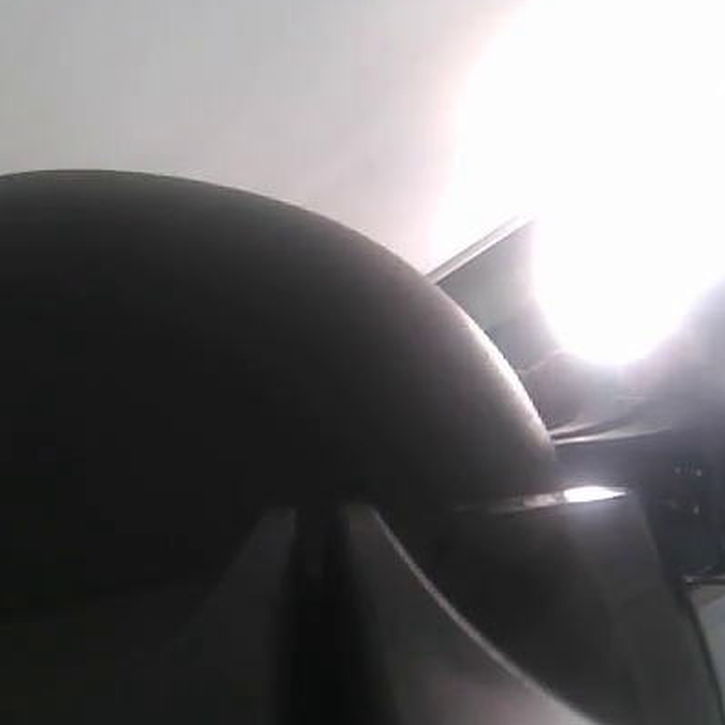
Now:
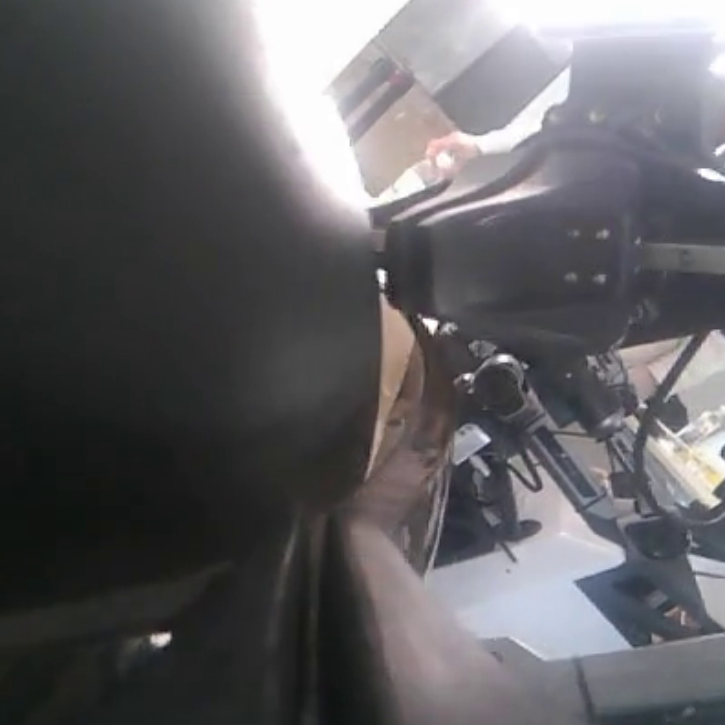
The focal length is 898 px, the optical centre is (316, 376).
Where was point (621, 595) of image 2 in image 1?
out of view
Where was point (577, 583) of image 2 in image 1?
out of view
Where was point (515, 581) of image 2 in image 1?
out of view
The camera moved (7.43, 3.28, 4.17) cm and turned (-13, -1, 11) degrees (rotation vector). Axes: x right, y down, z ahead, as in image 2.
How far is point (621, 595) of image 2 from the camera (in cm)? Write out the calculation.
In image 1: out of view, so can't triangulate
Estimated depth ≈ 141.0 cm
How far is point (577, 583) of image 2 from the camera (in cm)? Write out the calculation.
In image 1: out of view, so can't triangulate
Estimated depth ≈ 142.1 cm
